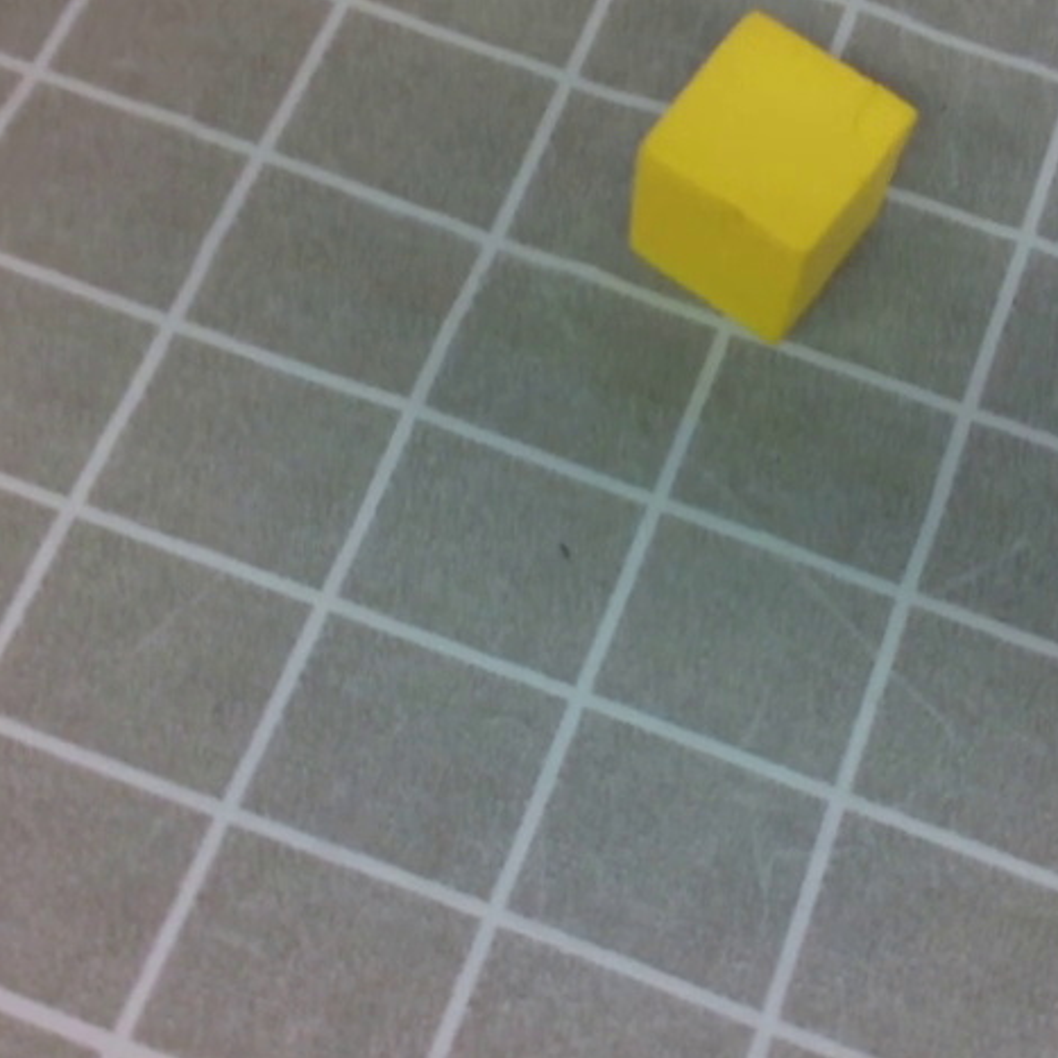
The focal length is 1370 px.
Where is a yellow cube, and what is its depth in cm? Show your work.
Location: (769, 168)
Edges: (684, 289), (839, 62)
Span in the image = √((839 - 684)² + (289 - 62)²) = 275 px
Actual span ≈ 4.9 cm
Distance = focal length · actual span / span in the image = 1370 · 4.9 / 275 = 24.4 cm
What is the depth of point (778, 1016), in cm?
22.9
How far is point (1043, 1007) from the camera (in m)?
0.232
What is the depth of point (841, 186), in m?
0.236
